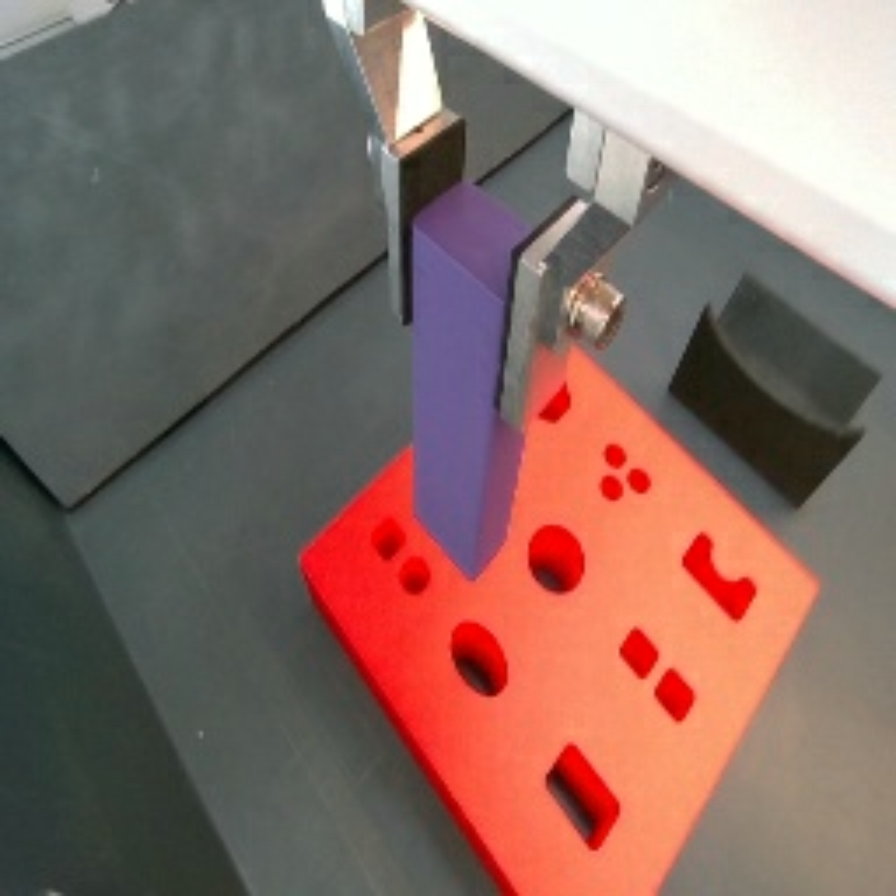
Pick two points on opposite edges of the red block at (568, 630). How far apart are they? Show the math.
Actual size ≈ 23.2 cm
Endpoints: (427, 772), (717, 483)
Size in the image = √((717 − 427)² + (772 − 483)²) = 409 px
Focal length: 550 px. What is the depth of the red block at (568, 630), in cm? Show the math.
Distance = focal length × actual size ÷ size in the image = 550 × 23.2 ÷ 409 = 31.2 cm
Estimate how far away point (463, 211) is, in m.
0.144
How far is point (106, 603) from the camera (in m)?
0.367
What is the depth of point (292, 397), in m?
0.442
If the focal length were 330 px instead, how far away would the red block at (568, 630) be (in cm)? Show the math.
Distance = focal length × actual size ÷ size in the image = 330 × 23.2 ÷ 409 = 18.7 cm
